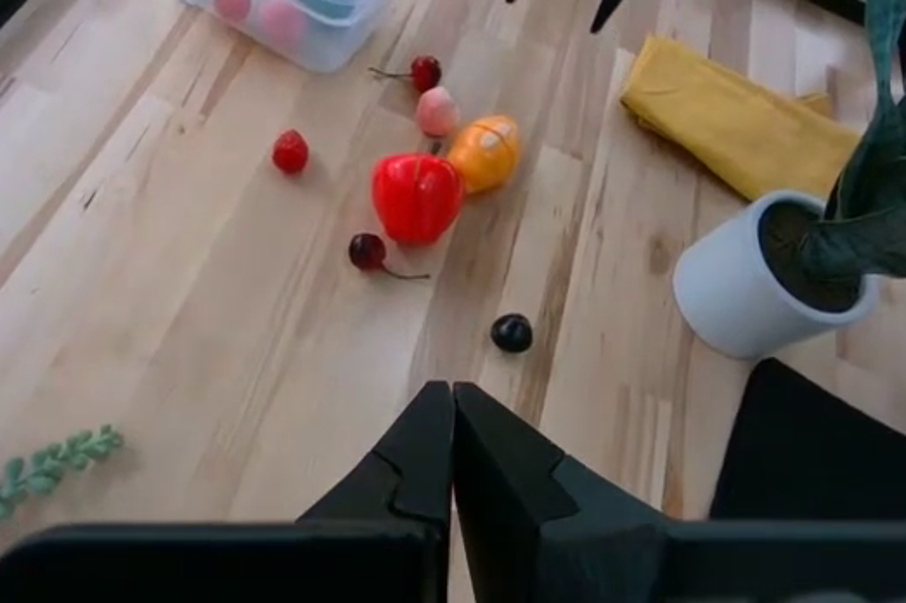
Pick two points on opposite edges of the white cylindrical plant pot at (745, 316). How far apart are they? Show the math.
Actual span ≈ 8.7 cm
Opposite edges: (728, 222), (806, 336)
Span in the image = √((806 − 728)² + (336 − 222)²) = 138 px
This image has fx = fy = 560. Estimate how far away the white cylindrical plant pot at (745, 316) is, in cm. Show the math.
Distance from the camera = focal length × actual span ÷ span in the image = 560 × 8.7 ÷ 138 = 35.3 cm
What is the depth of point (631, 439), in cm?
35.6
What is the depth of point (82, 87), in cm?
35.3
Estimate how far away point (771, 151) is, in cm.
46.4
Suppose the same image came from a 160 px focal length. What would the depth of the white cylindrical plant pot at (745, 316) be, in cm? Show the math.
Distance from the camera = focal length × actual span ÷ span in the image = 160 × 8.7 ÷ 138 = 10.1 cm
